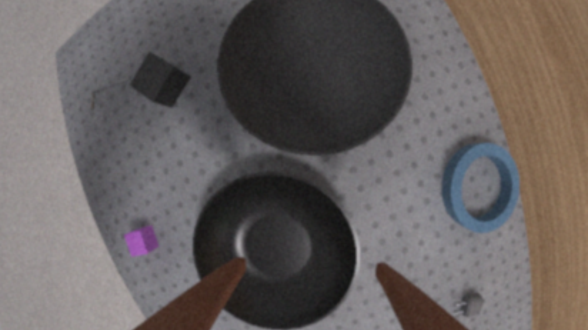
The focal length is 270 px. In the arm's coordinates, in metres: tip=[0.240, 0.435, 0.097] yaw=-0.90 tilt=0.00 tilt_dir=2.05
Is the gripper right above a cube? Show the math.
Cube: at (160, 80)
Going straight down, the gripper lands at: (312, 220)
Offset right in the image ≈ -0.160 m
Offset up in the image ≈ 0.144 m
Image right, in the arm's axes = (cos(yaw), sin(yaw)) = (cos(-0.90), sin(-0.90)) = (0.622, -0.783)
Image up, in the arm's axes = (-sin(yaw), cos(yaw)) = (0.783, 0.622)
Move = offset right × image right + offset up × image up = -0.160 × (0.622, -0.783) + 0.144 × (0.783, 0.622) = (0.013, 0.215) m
Target = tip + move = (0.240, 0.435) + (0.013, 0.215) = (0.253, 0.650) m
Distance to move = √(0.013² + 0.215²) = 0.215 m
Lined up (within 0.02 m)? 0.215 ≥ 0.02, so no
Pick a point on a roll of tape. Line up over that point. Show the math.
Roll of tape: at (505, 189)
Going straight down, the gripper lands at: (312, 220)
Offset right in the image ≈ 0.234 m
Offset up in the image ≈ 0.044 m
Image right, in the arm's axes = (cos(yaw), sin(yaw)) = (cos(-0.90), sin(-0.90)) = (0.622, -0.783)
Image up, in the arm's axes = (-sin(yaw), cos(yaw)) = (0.783, 0.622)
Move = offset right × image right + offset up × image up = 0.234 × (0.622, -0.783) + 0.044 × (0.783, 0.622) = (0.180, -0.156) m
Target = tip + move = (0.240, 0.435) + (0.180, -0.156) = (0.420, 0.279) m
Distance to move = √(0.180² + (-0.156)²) = 0.238 m
Lined up already (within 0.02 m)? 0.238 ≥ 0.02, so no
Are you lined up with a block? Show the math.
Block: at (142, 240)
Going straight down, the gripper lands at: (312, 220)
Offset right in the image ≈ -0.197 m
Offset up in the image ≈ -0.030 m
Image right, in the arm's axes = (cos(yaw), sin(yaw)) = (cos(-0.90), sin(-0.90)) = (0.622, -0.783)
Image up, in the arm's axes = (-sin(yaw), cos(yaw)) = (0.783, 0.622)
Move = offset right × image right + offset up × image up = -0.197 × (0.622, -0.783) + (-0.030) × (0.783, 0.622) = (-0.146, 0.136) m
Target = tip + move = (0.240, 0.435) + (-0.146, 0.136) = (0.094, 0.571) m
Distance to move = √((-0.146)² + 0.136²) = 0.200 m
Lined up (within 0.02 m)? 0.200 ≥ 0.02, so no
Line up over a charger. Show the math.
Charger: at (470, 305)
Going straight down, the gripper lands at: (312, 220)
Offset right in the image ≈ 0.203 m
Offset up in the image ≈ -0.103 m
Image right, in the arm's axes = (cos(yaw), sin(yaw)) = (cos(-0.90), sin(-0.90)) = (0.622, -0.783)
Image up, in the arm's axes = (-sin(yaw), cos(yaw)) = (0.783, 0.622)
Move = offset right × image right + offset up × image up = 0.203 × (0.622, -0.783) + (-0.103) × (0.783, 0.622) = (0.046, -0.223) m
Target = tip + move = (0.240, 0.435) + (0.046, -0.223) = (0.286, 0.212) m
Distance to move = √(0.046² + (-0.223)²) = 0.228 m
Lined up already (within 0.02 m)? 0.228 ≥ 0.02, so no
